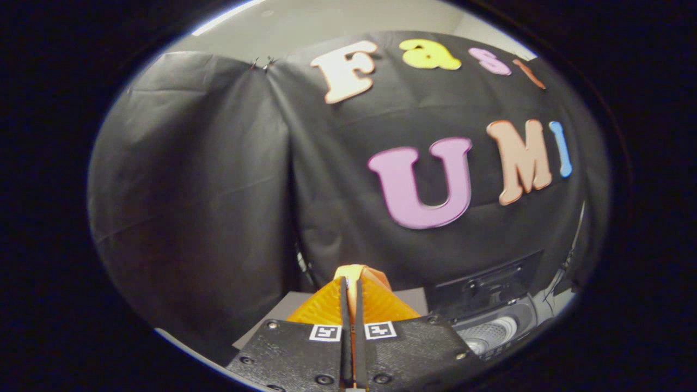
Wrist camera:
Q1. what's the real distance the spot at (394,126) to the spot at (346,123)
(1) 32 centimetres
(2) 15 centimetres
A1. 2

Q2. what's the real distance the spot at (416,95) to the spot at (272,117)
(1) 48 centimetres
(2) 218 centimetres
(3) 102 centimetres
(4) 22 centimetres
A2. 1

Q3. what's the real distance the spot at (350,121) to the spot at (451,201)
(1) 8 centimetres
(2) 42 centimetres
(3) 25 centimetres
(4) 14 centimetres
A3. 2

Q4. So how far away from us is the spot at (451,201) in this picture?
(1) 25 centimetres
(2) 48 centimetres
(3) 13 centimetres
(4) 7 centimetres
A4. 2

